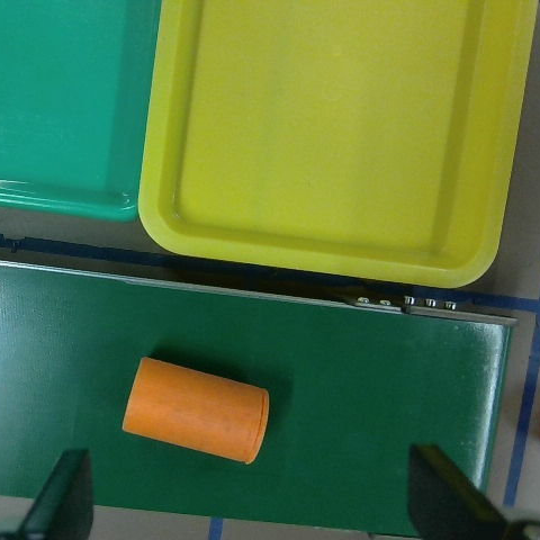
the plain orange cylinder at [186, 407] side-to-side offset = 1.0 in to the left.
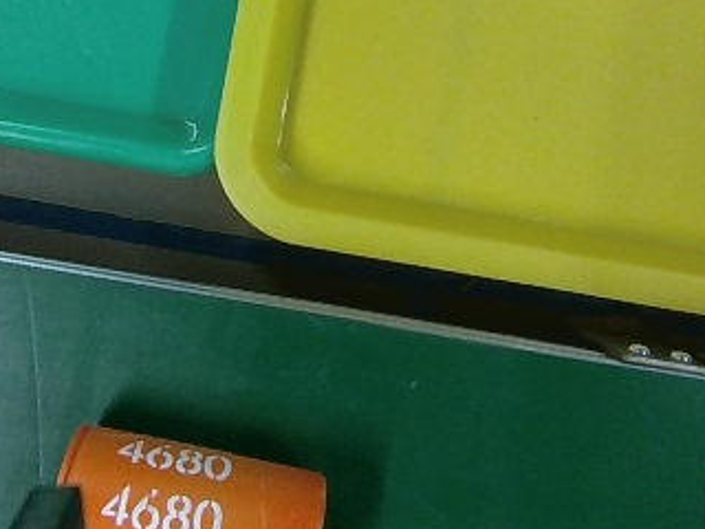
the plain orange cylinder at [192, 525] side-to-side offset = 1.9 in to the left.
